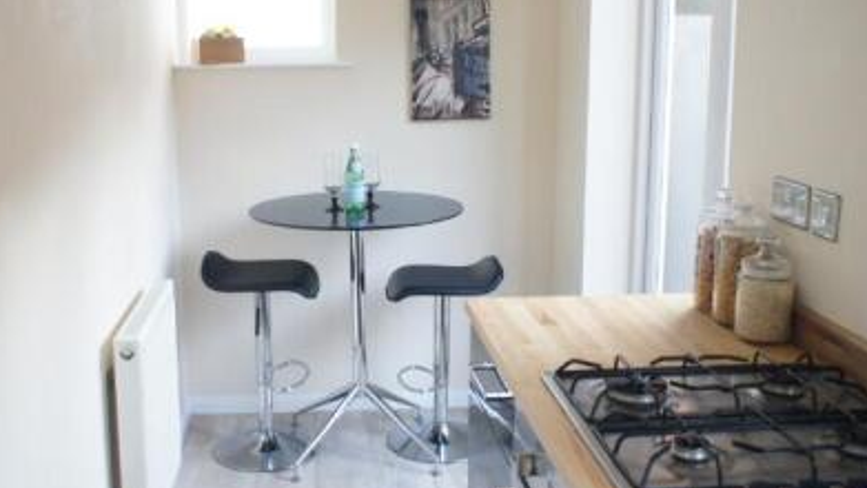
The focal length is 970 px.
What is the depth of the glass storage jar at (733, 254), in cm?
197.6
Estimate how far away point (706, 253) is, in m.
2.02
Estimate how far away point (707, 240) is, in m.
2.02
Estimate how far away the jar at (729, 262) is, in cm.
197.6
